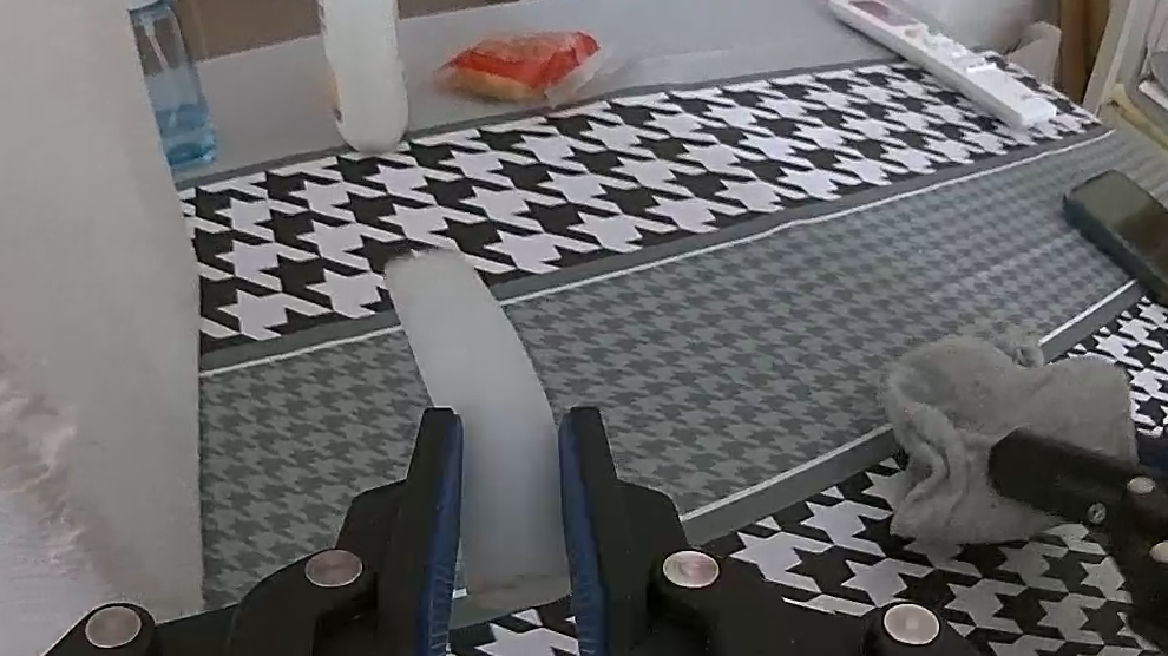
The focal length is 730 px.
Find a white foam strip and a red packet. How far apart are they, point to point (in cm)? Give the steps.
White foam strip: at (473, 365), depth ≈ 13.6 cm
Red packet: at (522, 64), depth ≈ 35.9 cm
Offset across the image ≈ 11.3 cm
Depth offset = 35.9 - 13.6 = 22.3 cm
Straight-line distance = sqrt(offset across the image^2 + depth offset^2) = sqrt(11.3^2 + 22.3^2) = 25.0 cm
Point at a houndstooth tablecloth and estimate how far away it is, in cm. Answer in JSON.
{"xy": [739, 153], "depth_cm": 32.7}
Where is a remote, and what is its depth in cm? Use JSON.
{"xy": [939, 58], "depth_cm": 39.1}
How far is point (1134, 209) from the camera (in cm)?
27.2
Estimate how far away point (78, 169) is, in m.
0.14
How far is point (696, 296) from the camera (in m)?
0.25
